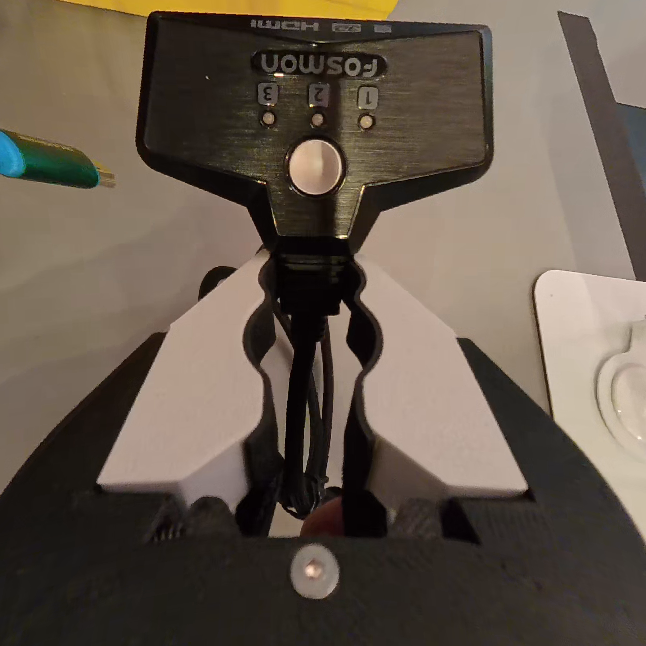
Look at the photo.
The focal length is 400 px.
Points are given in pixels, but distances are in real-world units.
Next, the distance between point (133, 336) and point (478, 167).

227mm

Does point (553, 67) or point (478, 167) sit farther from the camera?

point (553, 67)

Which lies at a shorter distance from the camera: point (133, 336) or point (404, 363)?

point (404, 363)

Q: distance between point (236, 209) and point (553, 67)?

411mm

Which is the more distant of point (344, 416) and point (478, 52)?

point (344, 416)

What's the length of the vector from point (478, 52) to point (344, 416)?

228mm

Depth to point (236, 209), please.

297mm

